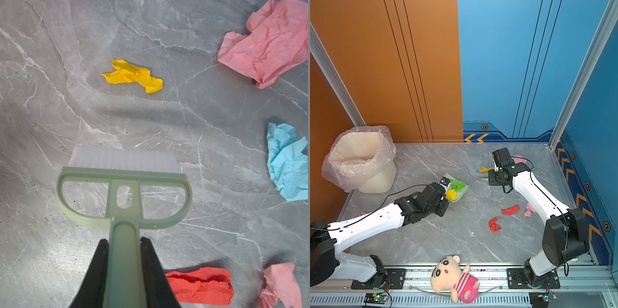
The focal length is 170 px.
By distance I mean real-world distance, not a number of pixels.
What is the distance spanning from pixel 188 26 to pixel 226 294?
1.095 feet

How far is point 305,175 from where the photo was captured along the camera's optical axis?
24.7 cm

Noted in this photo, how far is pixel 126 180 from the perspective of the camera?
0.127m

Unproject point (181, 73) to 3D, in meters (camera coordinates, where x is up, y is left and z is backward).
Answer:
(0.109, -0.038, -0.257)

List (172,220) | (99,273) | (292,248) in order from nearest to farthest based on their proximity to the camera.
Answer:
1. (99,273)
2. (172,220)
3. (292,248)

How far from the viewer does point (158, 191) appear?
9.59 inches

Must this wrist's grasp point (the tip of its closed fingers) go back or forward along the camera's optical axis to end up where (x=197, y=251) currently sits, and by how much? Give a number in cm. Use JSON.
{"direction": "forward", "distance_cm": 15.0}

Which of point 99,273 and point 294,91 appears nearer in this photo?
point 99,273

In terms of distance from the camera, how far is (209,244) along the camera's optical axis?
24.5 cm

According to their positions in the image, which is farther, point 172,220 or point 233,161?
point 233,161

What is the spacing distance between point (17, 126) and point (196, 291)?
0.331 meters

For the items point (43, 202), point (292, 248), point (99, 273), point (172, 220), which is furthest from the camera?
point (292, 248)

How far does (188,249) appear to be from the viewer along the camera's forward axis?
0.796 ft

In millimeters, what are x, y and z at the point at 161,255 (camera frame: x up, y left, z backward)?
(-126, -7, -239)

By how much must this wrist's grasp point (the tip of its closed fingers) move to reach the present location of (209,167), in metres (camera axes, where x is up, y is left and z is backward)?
(0.032, -0.089, -0.157)

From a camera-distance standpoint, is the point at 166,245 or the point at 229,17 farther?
the point at 229,17

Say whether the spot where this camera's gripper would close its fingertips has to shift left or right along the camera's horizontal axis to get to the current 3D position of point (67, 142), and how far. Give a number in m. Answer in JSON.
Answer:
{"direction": "left", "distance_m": 0.111}

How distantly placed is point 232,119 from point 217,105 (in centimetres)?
2.6

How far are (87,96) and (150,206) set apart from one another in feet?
0.574

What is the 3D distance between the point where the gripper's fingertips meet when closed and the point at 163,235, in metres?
0.160

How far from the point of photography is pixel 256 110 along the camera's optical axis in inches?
10.26

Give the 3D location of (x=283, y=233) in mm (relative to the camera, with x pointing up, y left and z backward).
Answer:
(-93, -159, -253)

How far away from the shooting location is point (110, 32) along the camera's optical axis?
0.830 feet

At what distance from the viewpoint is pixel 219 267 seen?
0.803 ft

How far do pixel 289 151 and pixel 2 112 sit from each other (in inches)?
15.83

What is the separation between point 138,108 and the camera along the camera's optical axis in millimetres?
249

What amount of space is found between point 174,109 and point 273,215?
0.180 meters
